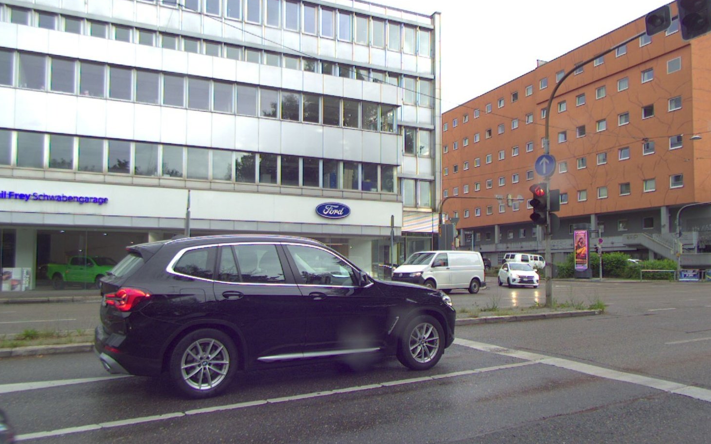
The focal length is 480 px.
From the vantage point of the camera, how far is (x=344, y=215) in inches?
1086

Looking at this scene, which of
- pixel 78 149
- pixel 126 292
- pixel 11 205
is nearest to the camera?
pixel 126 292

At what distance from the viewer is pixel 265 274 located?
5457 millimetres

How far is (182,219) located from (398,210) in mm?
12558

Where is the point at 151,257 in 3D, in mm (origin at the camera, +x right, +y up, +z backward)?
(-2046, -342, -4675)

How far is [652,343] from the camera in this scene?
8.20 metres

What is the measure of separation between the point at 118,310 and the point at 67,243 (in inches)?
1376

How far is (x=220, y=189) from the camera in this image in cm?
2455

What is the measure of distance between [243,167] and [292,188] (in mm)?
7464

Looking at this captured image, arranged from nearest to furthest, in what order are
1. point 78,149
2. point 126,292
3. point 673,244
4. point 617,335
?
point 126,292 → point 617,335 → point 78,149 → point 673,244

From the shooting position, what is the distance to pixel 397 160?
29.4 metres

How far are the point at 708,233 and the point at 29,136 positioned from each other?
60.9 meters

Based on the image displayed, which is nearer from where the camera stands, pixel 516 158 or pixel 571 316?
pixel 571 316

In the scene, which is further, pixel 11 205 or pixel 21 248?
pixel 21 248

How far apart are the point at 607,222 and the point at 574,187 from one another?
18.9ft

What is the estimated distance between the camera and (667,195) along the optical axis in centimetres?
5367

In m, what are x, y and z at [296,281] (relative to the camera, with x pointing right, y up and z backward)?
(-0.68, -0.65, -5.37)

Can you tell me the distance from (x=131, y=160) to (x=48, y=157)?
447cm

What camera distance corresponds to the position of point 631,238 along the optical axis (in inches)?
2122

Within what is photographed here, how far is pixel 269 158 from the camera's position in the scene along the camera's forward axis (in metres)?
27.9

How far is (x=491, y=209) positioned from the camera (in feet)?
254

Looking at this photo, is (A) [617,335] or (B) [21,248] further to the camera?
(B) [21,248]

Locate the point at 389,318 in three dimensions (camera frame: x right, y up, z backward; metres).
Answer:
(0.41, -1.16, -6.05)
